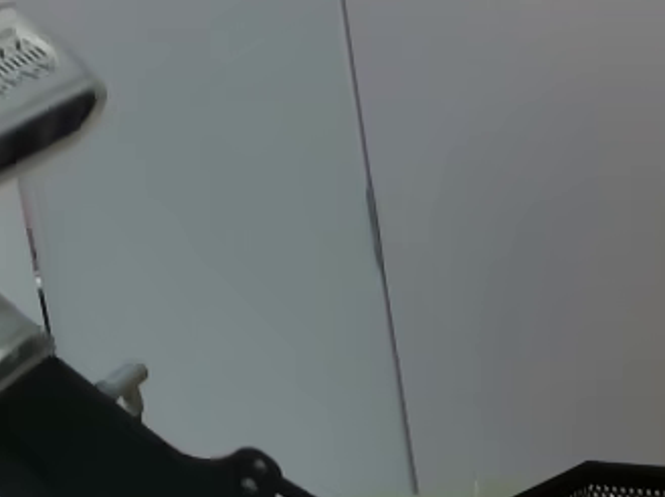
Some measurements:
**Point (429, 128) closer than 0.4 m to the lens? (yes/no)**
No

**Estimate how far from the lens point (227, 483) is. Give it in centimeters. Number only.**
37.8

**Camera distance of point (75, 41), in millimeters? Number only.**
927

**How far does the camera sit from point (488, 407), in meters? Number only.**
0.688

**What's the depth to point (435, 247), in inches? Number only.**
27.4

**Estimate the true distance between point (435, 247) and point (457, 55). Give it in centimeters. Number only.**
10.7

